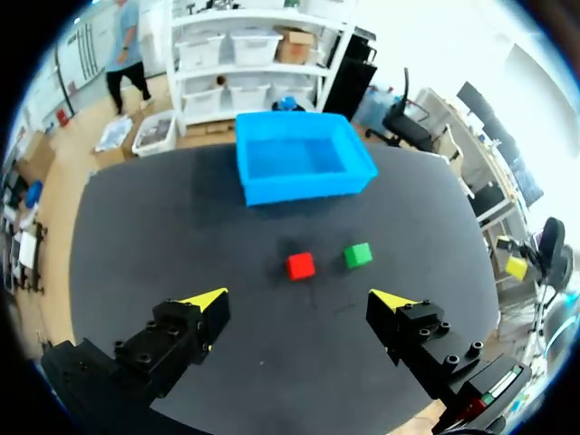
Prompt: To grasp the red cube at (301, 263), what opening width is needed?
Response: In reality, the red cube at (301, 263) is 3.6 cm wide.

